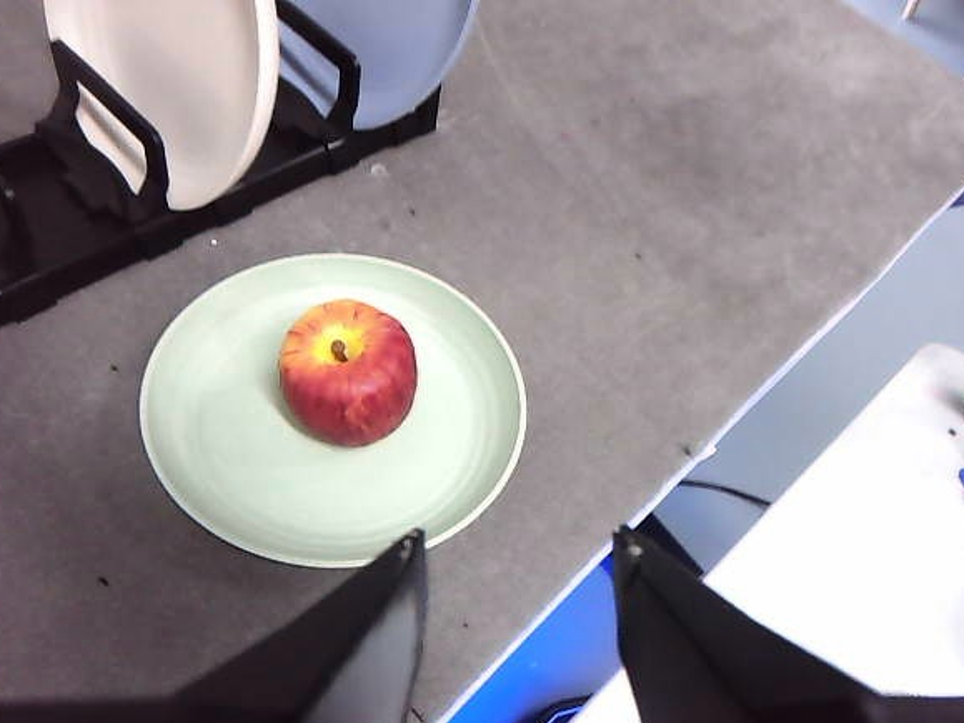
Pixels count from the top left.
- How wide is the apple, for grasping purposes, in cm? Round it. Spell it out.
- Seven centimetres
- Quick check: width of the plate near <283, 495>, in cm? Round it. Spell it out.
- Twenty centimetres
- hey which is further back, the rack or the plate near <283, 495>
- The rack
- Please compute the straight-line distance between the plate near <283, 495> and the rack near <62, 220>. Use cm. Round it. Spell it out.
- Twenty-two centimetres
